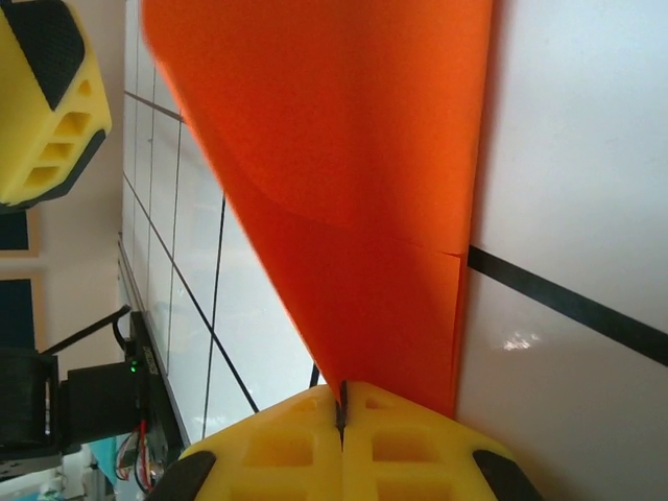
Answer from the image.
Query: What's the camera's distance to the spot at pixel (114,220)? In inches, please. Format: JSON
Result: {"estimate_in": 23.2}
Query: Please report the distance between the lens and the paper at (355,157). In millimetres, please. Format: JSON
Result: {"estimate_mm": 78}
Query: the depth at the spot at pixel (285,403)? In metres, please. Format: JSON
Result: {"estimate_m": 0.080}
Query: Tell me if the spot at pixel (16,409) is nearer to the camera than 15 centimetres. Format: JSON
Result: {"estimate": false}
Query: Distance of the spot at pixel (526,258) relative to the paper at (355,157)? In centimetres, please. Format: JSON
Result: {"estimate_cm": 3.5}
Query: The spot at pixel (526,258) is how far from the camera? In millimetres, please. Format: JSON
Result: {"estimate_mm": 68}
